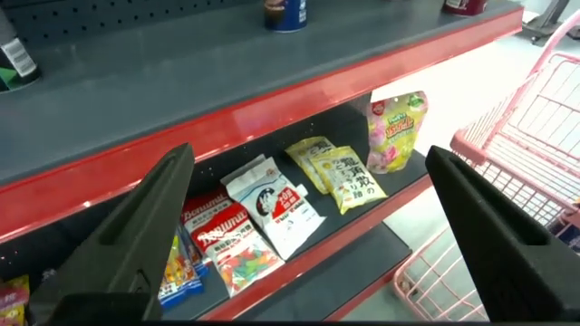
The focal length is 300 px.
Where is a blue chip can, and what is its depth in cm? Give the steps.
Position in the image: (285, 14)
Edge pixels: (265, 16), (305, 16)
Apparent size = 305 - 265 = 40 px
Actual size: about 6.1 cm
Distance from the camera = focal length * actual size / apparent size = 300 * 6.1 / 40 = 45.8 cm
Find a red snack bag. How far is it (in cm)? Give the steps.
Position in the image: (228, 239)
Edge pixels: (215, 216), (257, 279)
Apparent size = sqrt((257 - 215)^2 + (279 - 216)^2) = 76 px
Actual size: about 16.1 cm
Distance from the camera = focal length * actual size / apparent size = 300 * 16.1 / 76 = 63.6 cm
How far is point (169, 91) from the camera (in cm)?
32.8
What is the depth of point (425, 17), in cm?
46.8
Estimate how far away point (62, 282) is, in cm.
6.9
